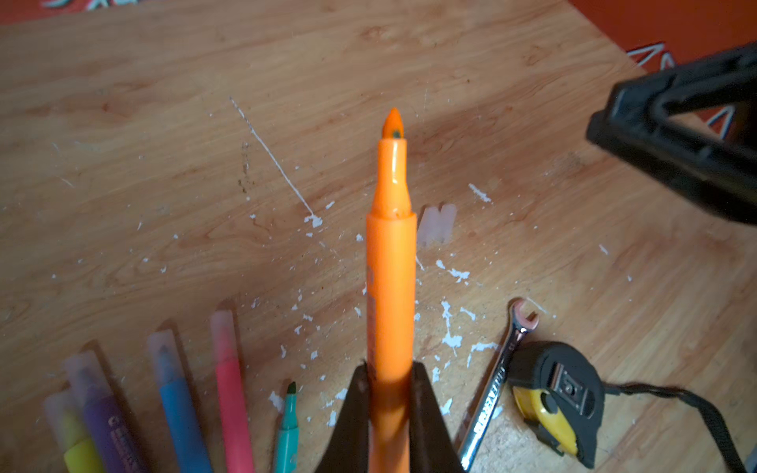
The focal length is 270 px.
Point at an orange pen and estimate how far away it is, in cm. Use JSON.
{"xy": [390, 222], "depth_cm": 7.2}
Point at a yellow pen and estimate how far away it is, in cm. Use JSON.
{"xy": [69, 427], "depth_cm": 17.2}
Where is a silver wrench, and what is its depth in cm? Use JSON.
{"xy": [521, 324], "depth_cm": 23.3}
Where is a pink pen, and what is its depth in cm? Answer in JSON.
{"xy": [237, 445], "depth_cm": 17.5}
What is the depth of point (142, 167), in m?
0.25
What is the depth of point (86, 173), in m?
0.24
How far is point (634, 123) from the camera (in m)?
0.10
